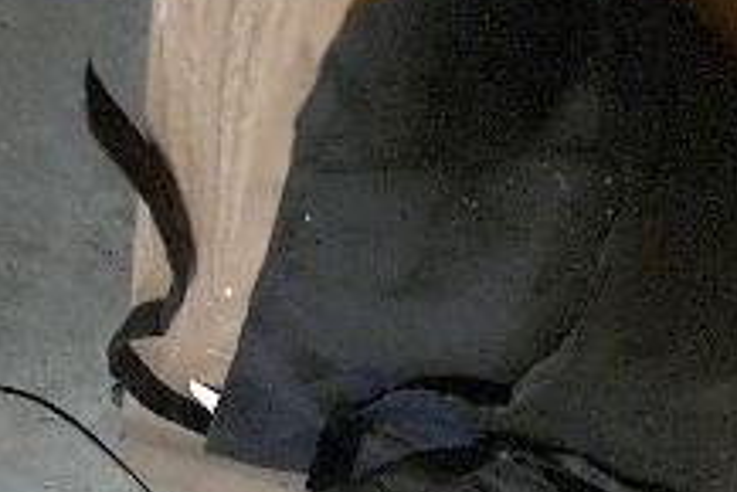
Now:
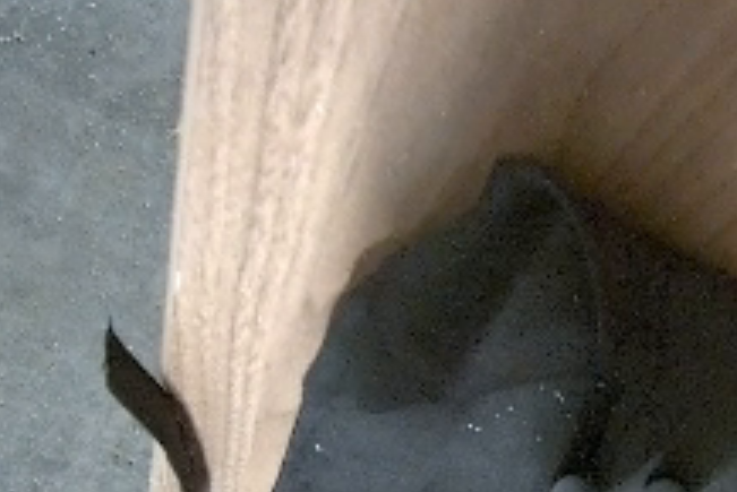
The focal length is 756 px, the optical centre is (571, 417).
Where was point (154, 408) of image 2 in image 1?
[139, 164]
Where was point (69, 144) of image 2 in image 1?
out of view
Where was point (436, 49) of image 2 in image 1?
out of view
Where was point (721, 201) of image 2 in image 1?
out of view
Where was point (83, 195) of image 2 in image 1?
out of view
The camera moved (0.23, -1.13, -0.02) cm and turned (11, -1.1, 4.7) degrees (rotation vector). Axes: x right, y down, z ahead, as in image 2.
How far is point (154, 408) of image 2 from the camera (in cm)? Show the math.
Match in image 1: (139, 164)
Lens distortion: small, but non-square pixels can throw off triangulation
Depth ≈ 22.2 cm
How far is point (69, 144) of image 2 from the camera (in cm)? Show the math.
Match in image 1: out of view, so can't triangulate
Depth ≈ 94.1 cm
